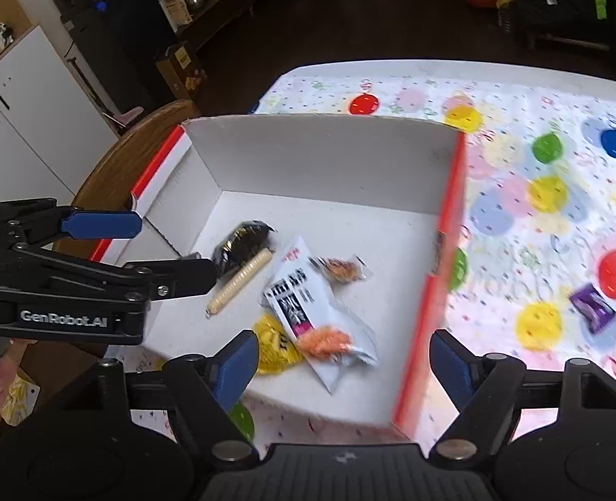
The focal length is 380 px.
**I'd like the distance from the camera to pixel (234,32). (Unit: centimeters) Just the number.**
256.7

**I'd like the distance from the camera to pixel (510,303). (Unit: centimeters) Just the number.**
27.8

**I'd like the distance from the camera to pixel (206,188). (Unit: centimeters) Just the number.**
42.2

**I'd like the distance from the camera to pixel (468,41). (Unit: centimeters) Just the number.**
168.8

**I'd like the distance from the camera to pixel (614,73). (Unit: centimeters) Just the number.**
125.1

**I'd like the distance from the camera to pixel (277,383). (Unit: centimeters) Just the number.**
30.1

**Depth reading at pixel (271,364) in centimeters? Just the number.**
29.9

